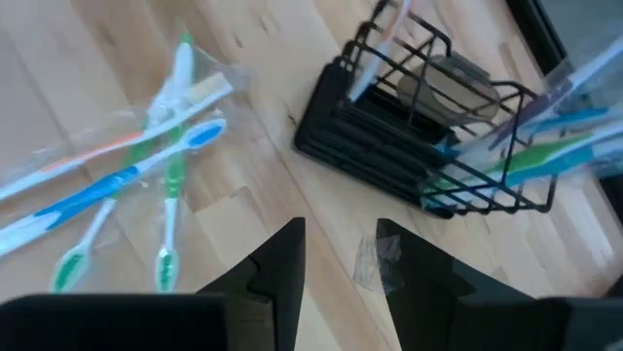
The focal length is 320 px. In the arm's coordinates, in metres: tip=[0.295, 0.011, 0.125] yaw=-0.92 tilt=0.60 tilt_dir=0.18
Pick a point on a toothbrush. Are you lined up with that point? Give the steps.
Toothbrush: pixel (49, 218)
Going straight down, the gripper lands at: (270, 231)
Gap right in the picture ~ -0.138 m
Gap up in the picture ~ 0.007 m
Picture right, in the arm's axes = (cos(yaw), sin(yaw)) = (cos(-0.92), sin(-0.92)) = (0.606, -0.796)
Picture up, in the arm's axes = (-sin(yaw), cos(yaw)) = (0.796, 0.606)
Move = gap right * picture right + gap up * picture up = -0.138 * (0.606, -0.796) + 0.007 * (0.796, 0.606) = (-0.078, 0.114) m
Goal = tip + move = (0.295, 0.011) + (-0.078, 0.114) = (0.217, 0.125) m
Distance to move = sqrt((-0.078)**2 + 0.114**2) = 0.138 m
Lined up (within 0.02 m)? 0.138 >= 0.02, so no
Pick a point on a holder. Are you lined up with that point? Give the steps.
Holder: pixel (373, 136)
Going straight down, the gripper lands at: (270, 231)
Gap right in the picture ~ 0.047 m
Gap up in the picture ~ 0.055 m
Picture right, in the arm's axes = (cos(yaw), sin(yaw)) = (cos(-0.92), sin(-0.92)) = (0.606, -0.796)
Picture up, in the arm's axes = (-sin(yaw), cos(yaw)) = (0.796, 0.606)
Move = gap right * picture right + gap up * picture up = 0.047 * (0.606, -0.796) + 0.055 * (0.796, 0.606) = (0.072, -0.004) m
Goal = tip + move = (0.295, 0.011) + (0.072, -0.004) = (0.367, 0.007) m
Distance to move = sqrt(0.072**2 + (-0.004)**2) = 0.072 m
Lined up (within 0.02 m)? 0.072 >= 0.02, so no
